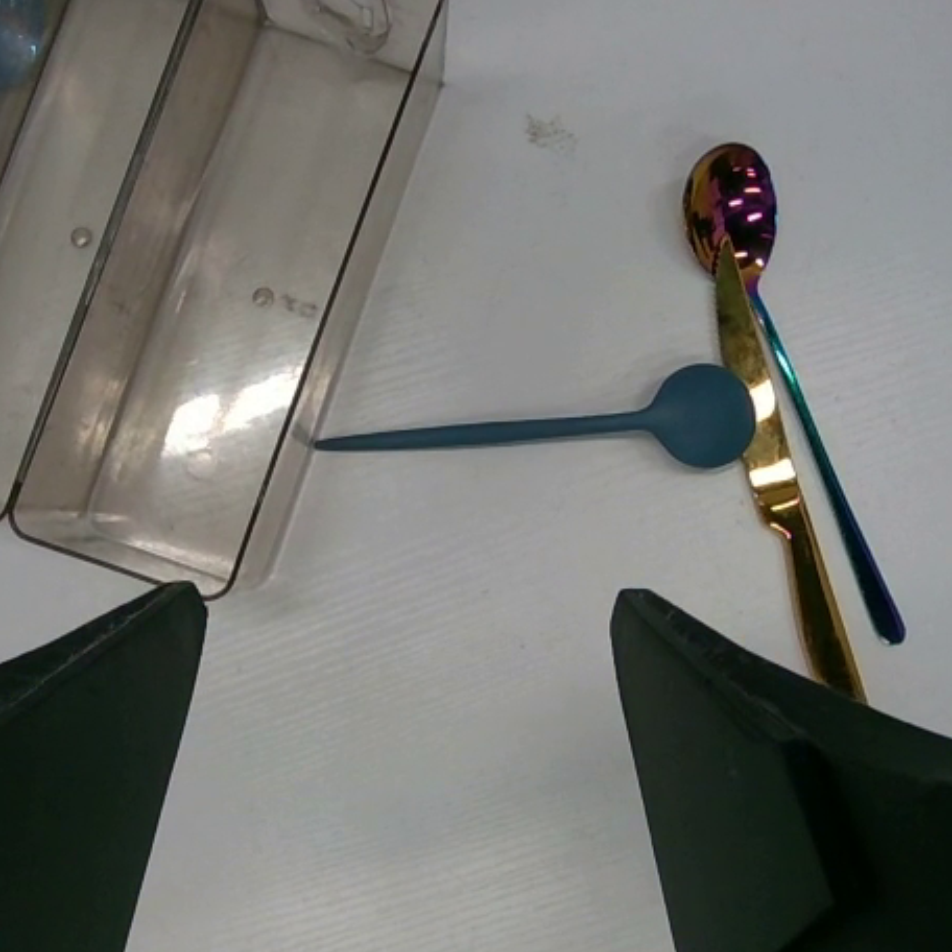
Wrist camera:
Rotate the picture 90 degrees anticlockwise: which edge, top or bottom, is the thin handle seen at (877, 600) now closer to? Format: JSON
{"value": "top"}
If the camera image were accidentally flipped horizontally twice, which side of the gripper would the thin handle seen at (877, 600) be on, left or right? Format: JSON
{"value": "right"}
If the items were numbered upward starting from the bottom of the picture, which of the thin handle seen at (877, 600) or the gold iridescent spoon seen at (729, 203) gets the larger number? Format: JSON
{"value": "the gold iridescent spoon"}
